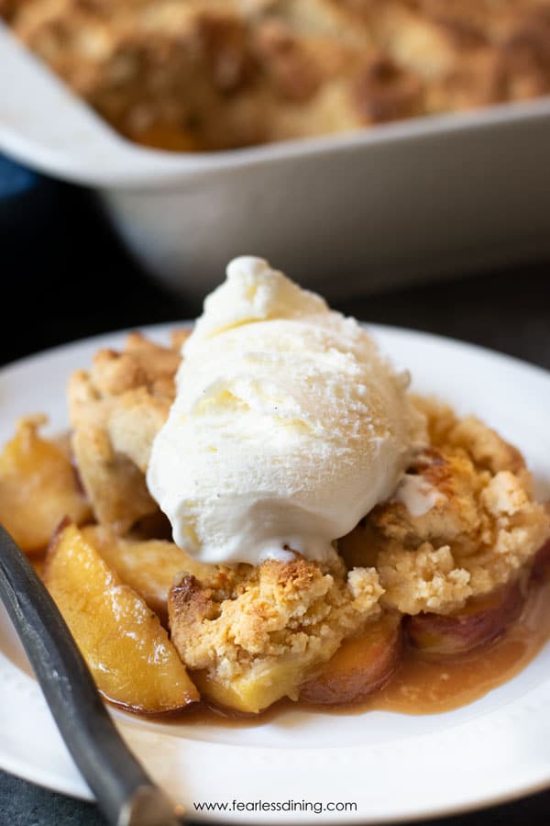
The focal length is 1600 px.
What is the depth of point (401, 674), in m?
0.35
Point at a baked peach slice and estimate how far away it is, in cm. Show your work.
Position in the image: (115, 630)
Opposite edges: (53, 540), (170, 710)
Span in the image = √((170 - 53)² + (710 - 540)²) = 206 px
Physical span ≈ 4.5 cm
Depth = focal length · physical span / span in the image = 1600 · 4.5 / 206 = 35.0 cm
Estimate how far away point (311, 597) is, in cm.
33.8
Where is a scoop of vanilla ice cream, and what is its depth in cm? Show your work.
Position in the image: (279, 425)
Opposite edges: (248, 560), (306, 293)
Span in the image = √((306 - 248)² + (560 - 293)²) = 273 px
Physical span ≈ 6.1 cm
Depth = focal length · physical span / span in the image = 1600 · 6.1 / 273 = 35.8 cm
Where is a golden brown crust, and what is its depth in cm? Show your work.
Position in the image: (269, 617)
Opposite edges: (172, 633), (379, 595)
Span in the image = √((379 - 172)² + (633 - 595)²) = 210 px
Physical span ≈ 4.5 cm
Depth = focal length · physical span / span in the image = 1600 · 4.5 / 210 = 34.3 cm
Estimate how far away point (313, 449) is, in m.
0.35
